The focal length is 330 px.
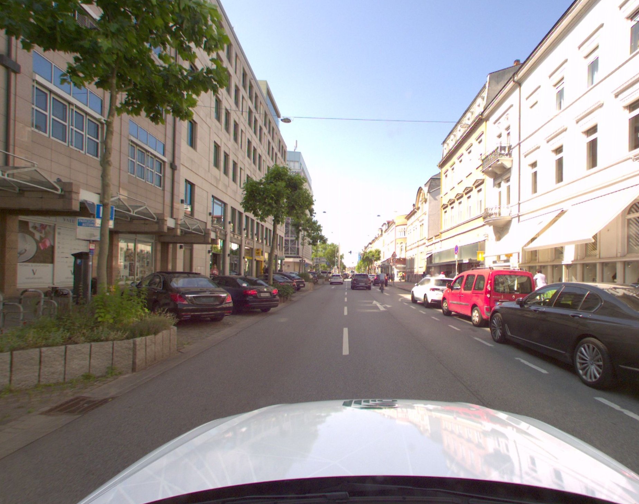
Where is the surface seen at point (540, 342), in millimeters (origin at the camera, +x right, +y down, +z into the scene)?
(3969, 1600, 5432)

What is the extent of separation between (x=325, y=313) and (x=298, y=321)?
2238mm

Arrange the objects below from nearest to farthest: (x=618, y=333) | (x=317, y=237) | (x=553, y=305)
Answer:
(x=618, y=333), (x=553, y=305), (x=317, y=237)

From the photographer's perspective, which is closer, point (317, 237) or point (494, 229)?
point (494, 229)

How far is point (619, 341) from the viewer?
372cm

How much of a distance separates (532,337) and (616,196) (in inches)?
425

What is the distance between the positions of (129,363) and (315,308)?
31.5 ft

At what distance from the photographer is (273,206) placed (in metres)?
17.4

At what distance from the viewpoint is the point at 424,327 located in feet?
29.8

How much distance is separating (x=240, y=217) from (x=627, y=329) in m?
39.4

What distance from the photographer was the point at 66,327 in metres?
5.73

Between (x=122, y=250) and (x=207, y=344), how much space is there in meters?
16.2

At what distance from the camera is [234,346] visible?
290 inches

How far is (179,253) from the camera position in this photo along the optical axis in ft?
85.7

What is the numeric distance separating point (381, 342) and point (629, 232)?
12834 mm

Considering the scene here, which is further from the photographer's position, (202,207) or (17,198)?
(202,207)

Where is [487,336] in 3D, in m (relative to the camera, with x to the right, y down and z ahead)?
(4.25, 2.09, 7.82)

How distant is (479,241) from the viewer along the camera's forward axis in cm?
2638

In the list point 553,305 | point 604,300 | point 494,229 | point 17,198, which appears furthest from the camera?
point 494,229

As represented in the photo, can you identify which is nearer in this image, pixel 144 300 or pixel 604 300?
pixel 604 300

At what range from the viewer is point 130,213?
51.8 ft

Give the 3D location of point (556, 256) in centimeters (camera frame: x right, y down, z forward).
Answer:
(1316, 23, 1693)

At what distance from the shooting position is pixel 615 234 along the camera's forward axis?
493 inches
